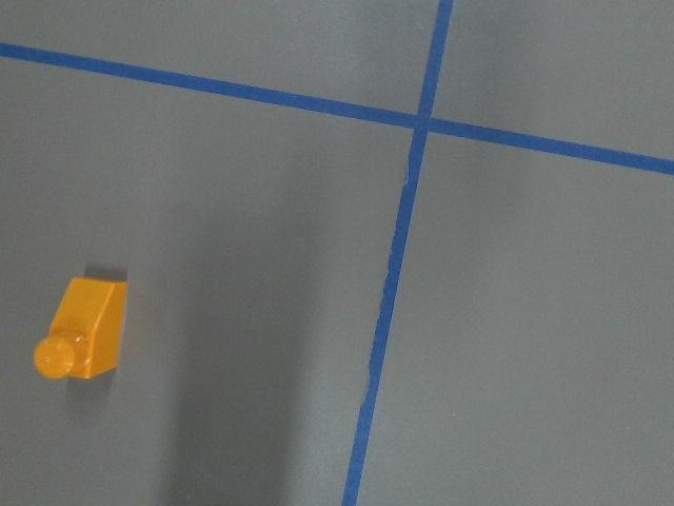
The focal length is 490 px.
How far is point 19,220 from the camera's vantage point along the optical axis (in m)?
0.362

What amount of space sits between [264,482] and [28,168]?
0.953 ft

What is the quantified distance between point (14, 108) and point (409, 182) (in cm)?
30.0

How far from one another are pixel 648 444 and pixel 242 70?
0.400 metres

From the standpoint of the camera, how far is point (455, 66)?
1.165 feet

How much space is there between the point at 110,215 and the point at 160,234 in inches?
1.59

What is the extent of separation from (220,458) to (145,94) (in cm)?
27.3

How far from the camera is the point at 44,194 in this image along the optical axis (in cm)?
36.1

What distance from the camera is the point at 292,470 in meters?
0.355

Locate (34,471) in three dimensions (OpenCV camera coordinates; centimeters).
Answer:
(-22.6, 16.4, 36.0)

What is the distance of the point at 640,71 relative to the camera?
1.153ft

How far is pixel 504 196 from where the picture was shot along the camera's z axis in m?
0.353

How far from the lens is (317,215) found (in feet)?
1.169

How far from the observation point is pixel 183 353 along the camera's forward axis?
35.8cm

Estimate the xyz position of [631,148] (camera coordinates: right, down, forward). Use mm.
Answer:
(212, -75, 351)

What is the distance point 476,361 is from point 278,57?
26.5 centimetres

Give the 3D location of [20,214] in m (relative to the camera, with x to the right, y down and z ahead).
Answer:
(-0.237, -0.027, 0.362)

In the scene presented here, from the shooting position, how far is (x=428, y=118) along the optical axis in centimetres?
35.5
